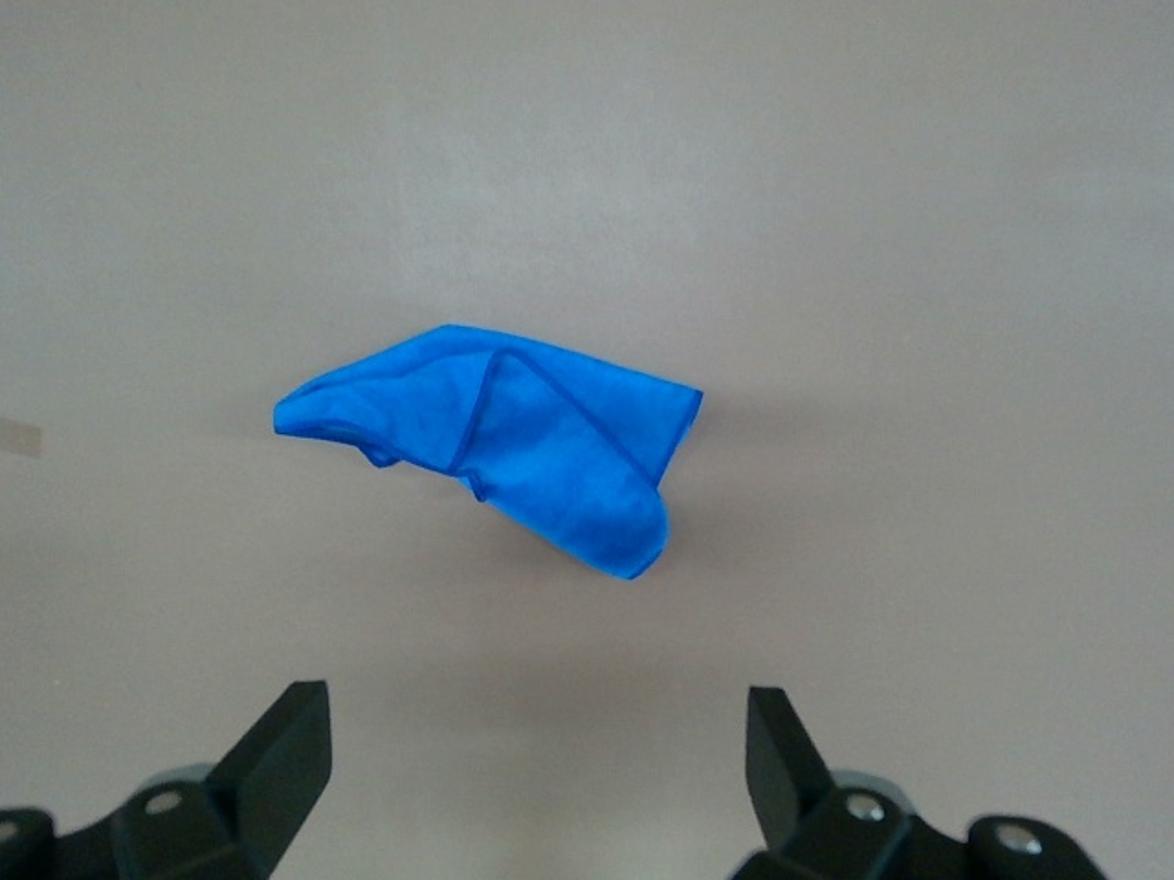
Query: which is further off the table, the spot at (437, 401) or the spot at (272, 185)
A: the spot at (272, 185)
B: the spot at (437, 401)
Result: B
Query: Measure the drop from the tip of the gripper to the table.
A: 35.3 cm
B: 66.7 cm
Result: A
